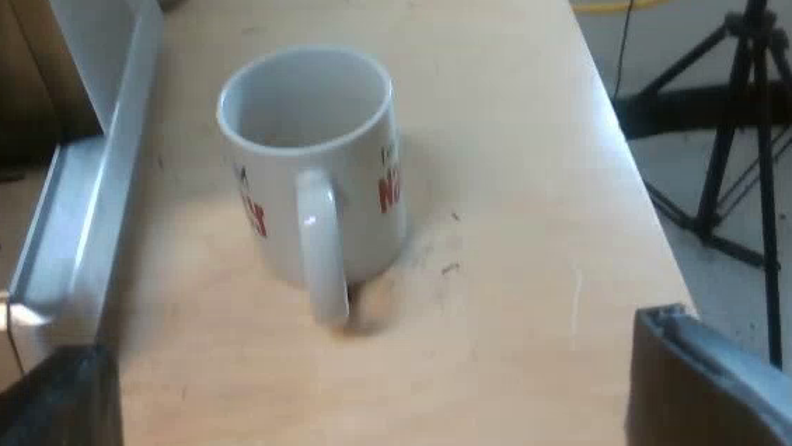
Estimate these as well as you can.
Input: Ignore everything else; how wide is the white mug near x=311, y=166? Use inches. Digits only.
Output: 3.0
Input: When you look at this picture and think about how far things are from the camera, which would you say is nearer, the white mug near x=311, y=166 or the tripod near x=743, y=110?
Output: white mug
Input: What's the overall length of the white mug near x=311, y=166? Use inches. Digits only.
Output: 4.7
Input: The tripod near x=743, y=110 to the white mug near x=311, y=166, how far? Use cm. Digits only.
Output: 101.5
